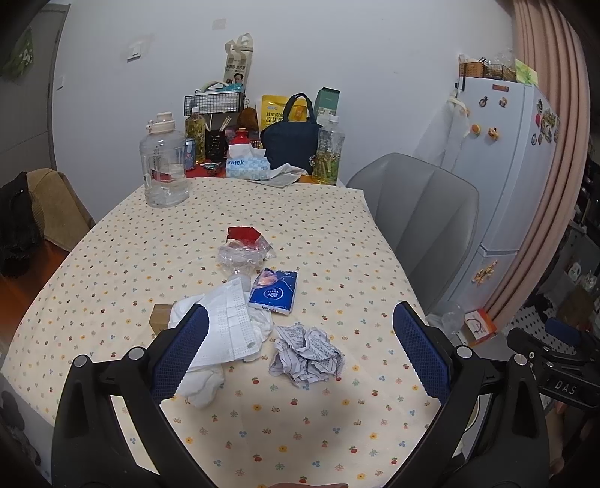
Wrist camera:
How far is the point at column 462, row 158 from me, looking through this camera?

I'd estimate 0.956 m.

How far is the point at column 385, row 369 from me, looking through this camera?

I'd estimate 0.229 m.

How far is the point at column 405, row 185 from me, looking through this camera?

I'd estimate 0.700 m.

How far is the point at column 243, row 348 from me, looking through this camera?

I'd estimate 0.203 m.

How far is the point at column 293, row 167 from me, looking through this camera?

I'd estimate 0.762 m.

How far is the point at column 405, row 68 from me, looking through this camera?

I'd estimate 0.855 m.

